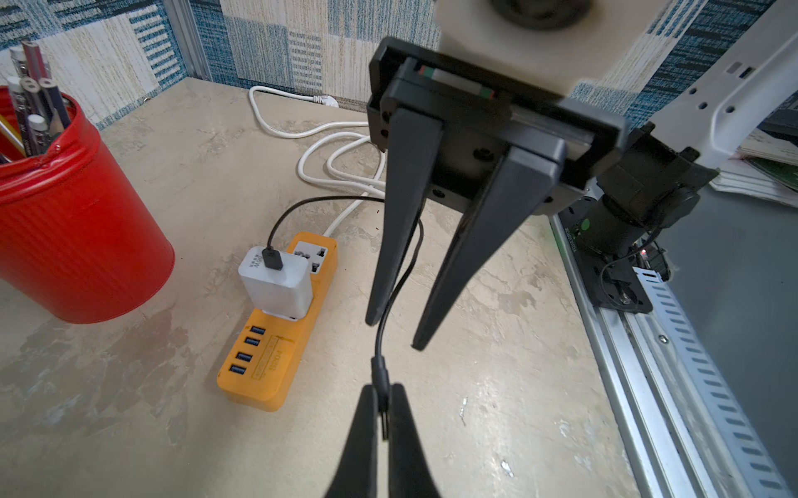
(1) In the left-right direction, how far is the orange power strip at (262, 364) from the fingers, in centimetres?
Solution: Probably 9.9 cm left.
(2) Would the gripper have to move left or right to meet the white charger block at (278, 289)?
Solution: Easy: left.
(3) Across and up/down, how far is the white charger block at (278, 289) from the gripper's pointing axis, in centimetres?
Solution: Shift 8.4 cm left and 4.2 cm down.
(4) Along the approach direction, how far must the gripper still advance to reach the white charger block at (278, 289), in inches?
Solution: Approx. 4.6 in.
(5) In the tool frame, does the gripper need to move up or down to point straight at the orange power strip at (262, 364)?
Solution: Move the gripper down.
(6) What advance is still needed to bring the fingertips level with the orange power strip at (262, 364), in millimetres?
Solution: About 95 mm, forward only.
